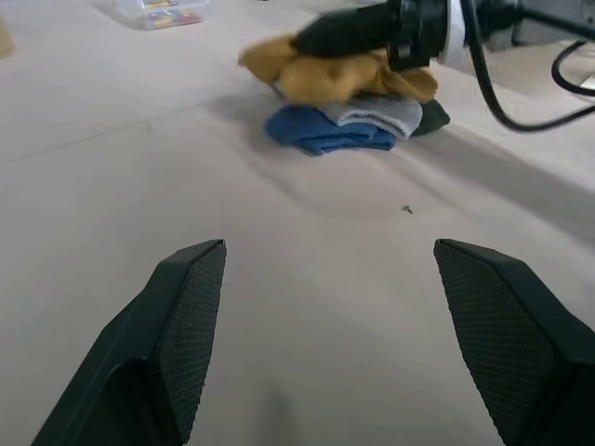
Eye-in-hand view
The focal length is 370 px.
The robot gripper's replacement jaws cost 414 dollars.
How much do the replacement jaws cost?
The replacement jaws cost 414 dollars.
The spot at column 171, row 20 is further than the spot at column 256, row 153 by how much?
21.4 cm
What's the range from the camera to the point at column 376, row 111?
29.1 cm
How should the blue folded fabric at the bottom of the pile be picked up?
Lift off whatever is lying on top first, then pinch the blue fabric gently by a folded edge.
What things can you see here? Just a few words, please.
Folded cloths, robot arm, cable, clear container, pale tabletop
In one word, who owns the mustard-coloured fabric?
Unknown
